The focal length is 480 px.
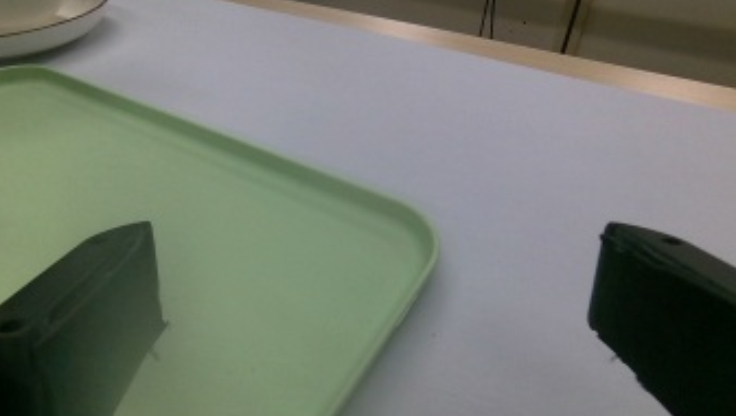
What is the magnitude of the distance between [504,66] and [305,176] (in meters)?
0.23

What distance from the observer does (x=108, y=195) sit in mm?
252

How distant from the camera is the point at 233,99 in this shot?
0.35 meters

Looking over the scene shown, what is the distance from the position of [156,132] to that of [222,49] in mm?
151

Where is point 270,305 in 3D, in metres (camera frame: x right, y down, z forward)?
(-0.042, 0.042, 0.201)

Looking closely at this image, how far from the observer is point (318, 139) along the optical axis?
1.013ft

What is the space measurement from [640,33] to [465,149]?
4.143 ft

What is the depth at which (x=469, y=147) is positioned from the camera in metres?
0.31

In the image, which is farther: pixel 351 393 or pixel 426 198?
pixel 426 198

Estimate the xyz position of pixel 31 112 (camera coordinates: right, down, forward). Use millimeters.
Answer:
(-238, -68, 318)

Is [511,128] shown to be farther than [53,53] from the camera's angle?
No

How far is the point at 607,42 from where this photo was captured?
134.8cm

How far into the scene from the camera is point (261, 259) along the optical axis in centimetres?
22.1

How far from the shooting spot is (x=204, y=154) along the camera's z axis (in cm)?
28.4

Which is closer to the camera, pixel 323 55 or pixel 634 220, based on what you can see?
pixel 634 220

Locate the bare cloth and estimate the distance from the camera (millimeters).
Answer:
(382,364), 185 millimeters

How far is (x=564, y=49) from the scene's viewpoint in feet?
4.60
